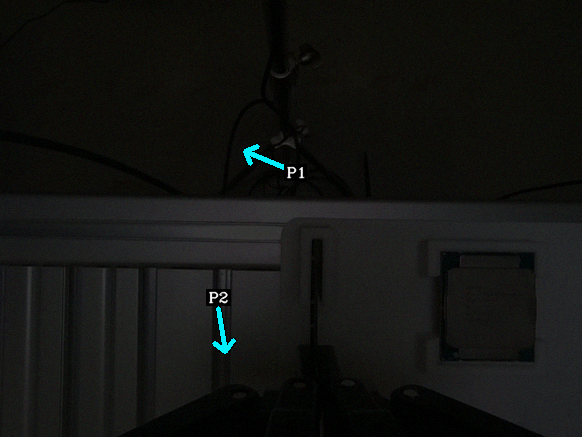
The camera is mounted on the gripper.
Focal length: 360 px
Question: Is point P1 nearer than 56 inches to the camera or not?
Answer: Yes

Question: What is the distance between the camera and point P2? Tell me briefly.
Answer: It's about 7.4 inches away.

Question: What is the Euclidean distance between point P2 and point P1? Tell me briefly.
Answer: Best guess: 35.5 inches.

